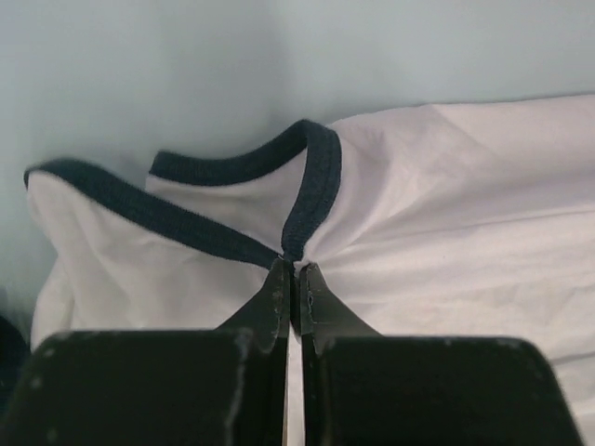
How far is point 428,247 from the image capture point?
0.661 ft

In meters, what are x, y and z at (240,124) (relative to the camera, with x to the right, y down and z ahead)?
(-0.032, -0.054, 0.194)

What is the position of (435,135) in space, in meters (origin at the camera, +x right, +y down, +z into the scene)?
(0.073, -0.049, 0.197)

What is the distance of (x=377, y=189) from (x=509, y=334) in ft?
0.43

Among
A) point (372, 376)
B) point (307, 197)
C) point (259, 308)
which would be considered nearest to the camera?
point (372, 376)

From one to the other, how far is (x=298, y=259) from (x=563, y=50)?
0.20 meters

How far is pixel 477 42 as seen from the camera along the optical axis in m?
0.20

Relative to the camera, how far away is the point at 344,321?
3.36 inches

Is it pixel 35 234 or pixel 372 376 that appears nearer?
pixel 372 376

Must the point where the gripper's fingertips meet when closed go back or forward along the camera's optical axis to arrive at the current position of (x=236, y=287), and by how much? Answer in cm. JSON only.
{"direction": "forward", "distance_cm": 4.3}

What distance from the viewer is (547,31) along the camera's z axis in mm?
203

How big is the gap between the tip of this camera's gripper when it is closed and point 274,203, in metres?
0.05

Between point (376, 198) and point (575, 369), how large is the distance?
0.18 meters

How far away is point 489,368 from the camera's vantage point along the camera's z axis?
33mm

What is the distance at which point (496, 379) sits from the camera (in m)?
0.03

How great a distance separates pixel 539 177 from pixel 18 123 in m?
0.28

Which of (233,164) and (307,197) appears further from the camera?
(233,164)

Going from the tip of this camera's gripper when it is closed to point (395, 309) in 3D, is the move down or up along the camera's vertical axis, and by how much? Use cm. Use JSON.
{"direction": "down", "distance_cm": 3.0}

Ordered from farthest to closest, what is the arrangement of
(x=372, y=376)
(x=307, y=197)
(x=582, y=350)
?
(x=582, y=350)
(x=307, y=197)
(x=372, y=376)

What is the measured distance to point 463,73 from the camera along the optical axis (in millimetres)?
200

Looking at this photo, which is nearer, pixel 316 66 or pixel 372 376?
pixel 372 376

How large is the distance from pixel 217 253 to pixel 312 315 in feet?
0.35

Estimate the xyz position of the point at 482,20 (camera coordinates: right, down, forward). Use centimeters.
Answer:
(10.0, -11.3, 19.8)

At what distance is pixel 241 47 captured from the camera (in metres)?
0.19

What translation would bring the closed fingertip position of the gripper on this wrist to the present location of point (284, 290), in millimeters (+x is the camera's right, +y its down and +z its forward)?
(-3, 1, -43)

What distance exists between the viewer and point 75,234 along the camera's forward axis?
17.8cm

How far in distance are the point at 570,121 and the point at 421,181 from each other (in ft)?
0.32
